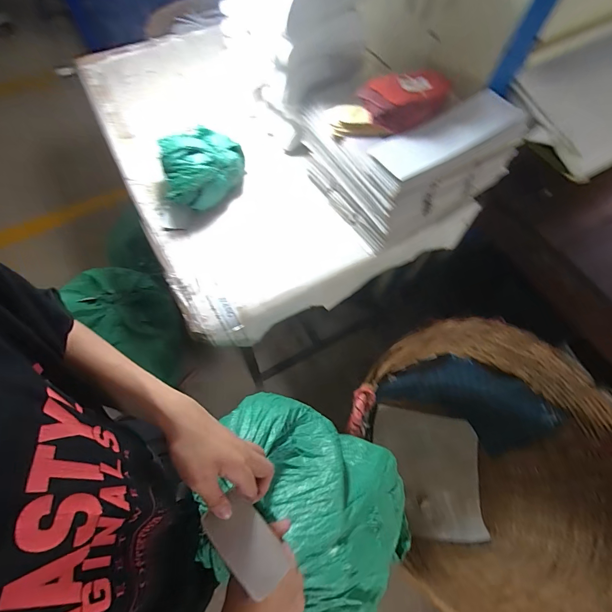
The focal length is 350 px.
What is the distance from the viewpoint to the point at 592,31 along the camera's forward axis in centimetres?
81.6

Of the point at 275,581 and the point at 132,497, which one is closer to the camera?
the point at 132,497

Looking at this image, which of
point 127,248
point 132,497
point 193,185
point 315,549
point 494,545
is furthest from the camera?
point 127,248

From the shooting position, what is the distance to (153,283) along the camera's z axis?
1392mm

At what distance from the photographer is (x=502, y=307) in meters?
1.308

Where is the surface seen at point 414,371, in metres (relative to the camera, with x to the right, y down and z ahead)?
(0.394, 0.236, 1.258)

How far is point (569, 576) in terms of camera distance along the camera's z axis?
0.923m

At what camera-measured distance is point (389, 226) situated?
2.274ft

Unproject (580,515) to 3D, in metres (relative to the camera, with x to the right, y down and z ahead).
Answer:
(0.814, 0.620, 1.029)

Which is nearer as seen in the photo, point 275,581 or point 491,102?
point 275,581

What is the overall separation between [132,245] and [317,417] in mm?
1200

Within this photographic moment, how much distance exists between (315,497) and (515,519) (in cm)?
108.5

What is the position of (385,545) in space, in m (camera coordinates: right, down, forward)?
(0.135, 0.408, 0.590)

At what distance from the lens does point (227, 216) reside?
1253mm

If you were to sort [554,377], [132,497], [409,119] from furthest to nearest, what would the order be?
[554,377] > [409,119] > [132,497]

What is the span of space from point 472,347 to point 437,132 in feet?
2.463

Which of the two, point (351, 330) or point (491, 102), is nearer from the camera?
point (491, 102)

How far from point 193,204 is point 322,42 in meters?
0.436

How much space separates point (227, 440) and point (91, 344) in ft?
0.660

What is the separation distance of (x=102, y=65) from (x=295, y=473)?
137.9cm

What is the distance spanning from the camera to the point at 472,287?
51.47 inches

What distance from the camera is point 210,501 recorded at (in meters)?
0.371

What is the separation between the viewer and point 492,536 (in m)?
1.248
